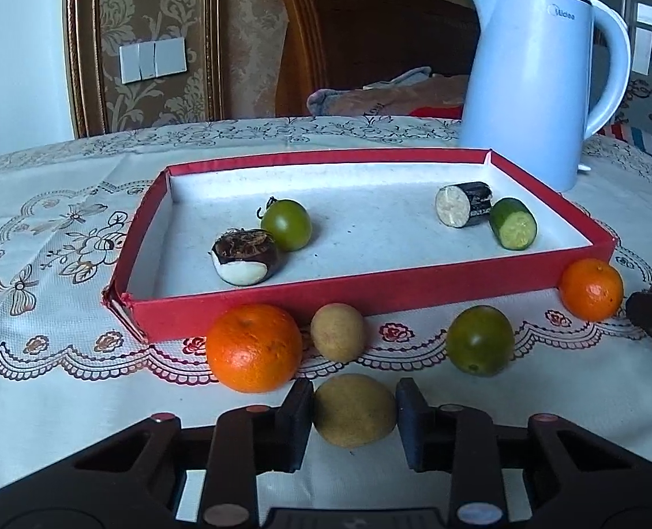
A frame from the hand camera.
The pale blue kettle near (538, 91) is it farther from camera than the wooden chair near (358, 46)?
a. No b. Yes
a. No
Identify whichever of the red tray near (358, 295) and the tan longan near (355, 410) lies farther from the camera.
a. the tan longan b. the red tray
b. the red tray
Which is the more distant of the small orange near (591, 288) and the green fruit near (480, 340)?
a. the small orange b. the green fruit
a. the small orange
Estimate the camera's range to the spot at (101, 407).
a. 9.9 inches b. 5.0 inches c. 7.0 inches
c. 7.0 inches
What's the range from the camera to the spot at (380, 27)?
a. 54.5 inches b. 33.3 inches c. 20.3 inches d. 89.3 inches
a. 54.5 inches
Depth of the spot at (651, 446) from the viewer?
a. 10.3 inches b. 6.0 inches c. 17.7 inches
b. 6.0 inches
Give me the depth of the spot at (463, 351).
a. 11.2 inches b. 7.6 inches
b. 7.6 inches
